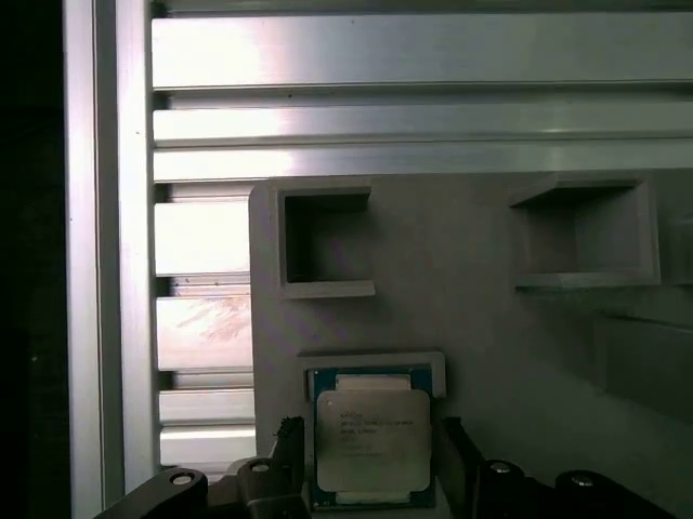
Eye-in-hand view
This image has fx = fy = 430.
[request] camera to the surface at x=341, y=140 distance pls
Round it. Say it as you would aloud.
[reply] eighteen centimetres
[request] distance from camera to the surface at x=482, y=424? Round it. Say it as you would aloud.
[reply] eighteen centimetres
[request] How far would I have to move to get from the surface at x=482, y=424 to the surface at x=255, y=66 in a straight line? Round it. Say it as you would aloud.
[reply] eighteen centimetres
[request] From where this photo was taken, how far away is the surface at x=353, y=239? Round it. Say it as you would aloud.
[reply] eighteen centimetres
[request] Determine whether the surface at x=543, y=210 is positioned at a distance of less than 30 centimetres from the camera. Write 1 for yes and 0 for no.
[reply] 1
